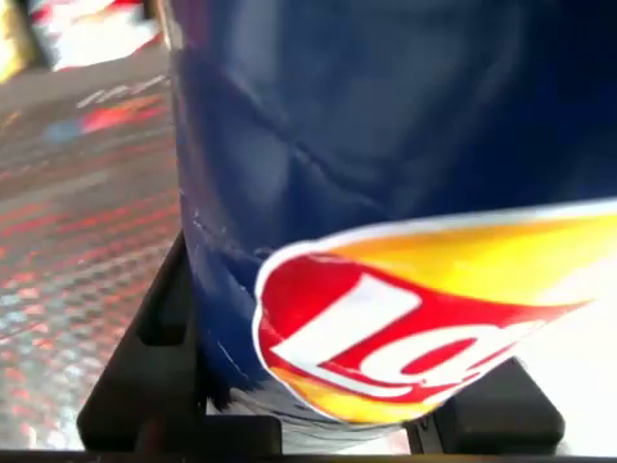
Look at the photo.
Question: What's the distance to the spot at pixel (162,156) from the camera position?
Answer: Approx. 29 centimeters.

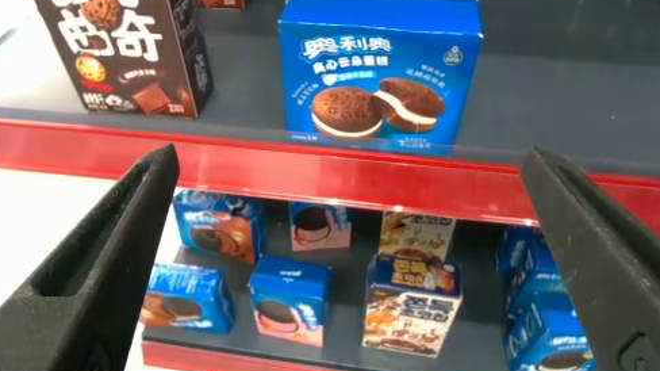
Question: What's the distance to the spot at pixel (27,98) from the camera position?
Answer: Approx. 35 centimeters.

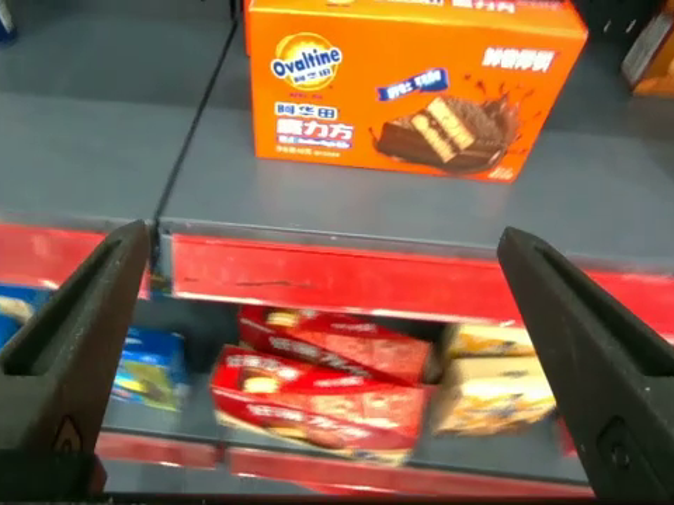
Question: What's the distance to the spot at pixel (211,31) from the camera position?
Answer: Approx. 42 centimeters.

